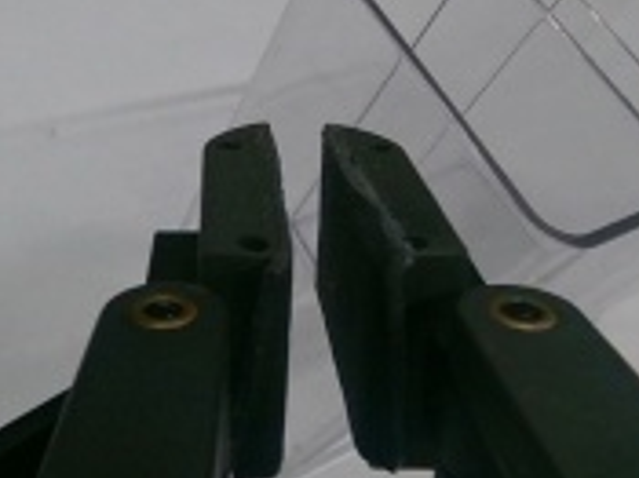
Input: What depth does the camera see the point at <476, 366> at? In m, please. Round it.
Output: roughly 0.07 meters
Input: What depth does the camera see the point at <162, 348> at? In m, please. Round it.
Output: roughly 0.07 meters
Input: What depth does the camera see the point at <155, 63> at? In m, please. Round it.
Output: roughly 0.23 meters
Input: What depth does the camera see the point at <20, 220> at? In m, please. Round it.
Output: roughly 0.18 meters
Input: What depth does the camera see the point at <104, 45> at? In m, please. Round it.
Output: roughly 0.22 meters
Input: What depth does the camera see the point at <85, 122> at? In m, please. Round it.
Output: roughly 0.21 meters
